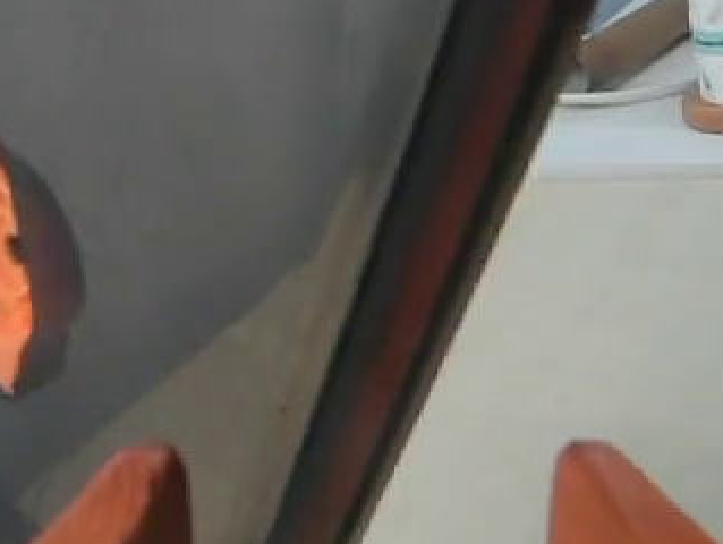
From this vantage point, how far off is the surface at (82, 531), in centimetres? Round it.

Roughly 10 centimetres from the viewpoint.

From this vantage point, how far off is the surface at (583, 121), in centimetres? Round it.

Roughly 111 centimetres from the viewpoint.

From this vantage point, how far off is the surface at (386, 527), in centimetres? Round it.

Roughly 61 centimetres from the viewpoint.

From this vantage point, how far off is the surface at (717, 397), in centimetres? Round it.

Roughly 64 centimetres from the viewpoint.

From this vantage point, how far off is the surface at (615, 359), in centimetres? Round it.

Roughly 71 centimetres from the viewpoint.

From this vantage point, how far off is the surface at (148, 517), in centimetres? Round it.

Roughly 10 centimetres from the viewpoint.

